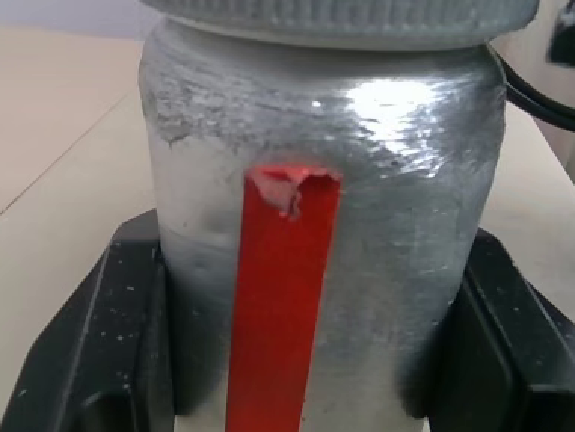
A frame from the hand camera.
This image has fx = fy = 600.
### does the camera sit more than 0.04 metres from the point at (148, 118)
Yes.

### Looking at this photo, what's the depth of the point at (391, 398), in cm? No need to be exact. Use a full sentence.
In camera coordinates, the point at (391, 398) has a depth of 8 centimetres.

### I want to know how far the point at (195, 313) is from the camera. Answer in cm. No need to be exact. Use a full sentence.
The camera is separated from the point at (195, 313) by 7 centimetres.

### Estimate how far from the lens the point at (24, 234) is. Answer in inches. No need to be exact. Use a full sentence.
The distance between the lens and the point at (24, 234) is 12 inches.

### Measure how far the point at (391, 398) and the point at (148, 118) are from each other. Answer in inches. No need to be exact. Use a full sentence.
The Euclidean distance from the point at (391, 398) to the point at (148, 118) measures 2 inches.

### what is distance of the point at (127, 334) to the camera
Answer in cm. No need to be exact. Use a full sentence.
From where the picture was taken, the point at (127, 334) is about 6 centimetres away.

